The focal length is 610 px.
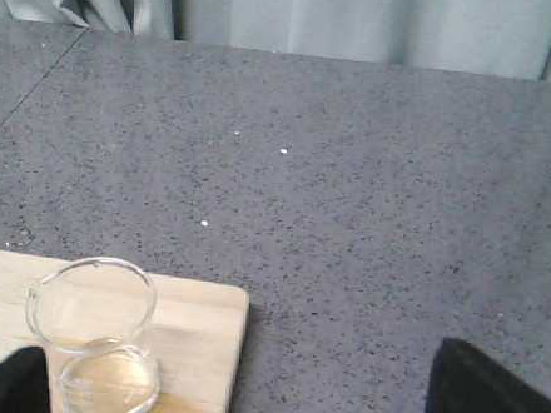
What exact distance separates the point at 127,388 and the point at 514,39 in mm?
469

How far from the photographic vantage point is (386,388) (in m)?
0.31

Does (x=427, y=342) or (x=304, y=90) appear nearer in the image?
(x=427, y=342)

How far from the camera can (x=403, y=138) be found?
49.1 cm

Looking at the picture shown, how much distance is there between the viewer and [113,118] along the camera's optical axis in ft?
1.60

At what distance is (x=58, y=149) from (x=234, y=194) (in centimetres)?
13.9

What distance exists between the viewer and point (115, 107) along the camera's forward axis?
500 millimetres

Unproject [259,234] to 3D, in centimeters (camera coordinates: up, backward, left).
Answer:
(-1.8, -39.1, 1.0)

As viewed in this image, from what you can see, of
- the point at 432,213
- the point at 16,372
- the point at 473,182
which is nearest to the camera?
the point at 16,372

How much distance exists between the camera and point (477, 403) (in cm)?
9.6

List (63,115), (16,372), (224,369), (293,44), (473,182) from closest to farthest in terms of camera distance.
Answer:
(16,372) → (224,369) → (473,182) → (63,115) → (293,44)

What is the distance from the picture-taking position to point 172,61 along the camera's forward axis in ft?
1.86

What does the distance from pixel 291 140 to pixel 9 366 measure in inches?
15.34

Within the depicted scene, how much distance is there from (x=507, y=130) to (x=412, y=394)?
0.28 m

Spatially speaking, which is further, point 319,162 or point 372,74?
point 372,74

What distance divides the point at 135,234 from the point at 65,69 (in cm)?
23.5

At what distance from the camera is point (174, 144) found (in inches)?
18.26

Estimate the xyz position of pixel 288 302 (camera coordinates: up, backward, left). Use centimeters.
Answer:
(-5.5, -34.8, -0.7)

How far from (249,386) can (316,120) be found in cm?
25.9

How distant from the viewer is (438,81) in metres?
0.57

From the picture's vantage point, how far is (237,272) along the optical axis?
14.32 inches

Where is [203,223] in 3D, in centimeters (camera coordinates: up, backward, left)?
(-1.1, -39.6, 4.7)

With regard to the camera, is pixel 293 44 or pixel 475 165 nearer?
pixel 475 165
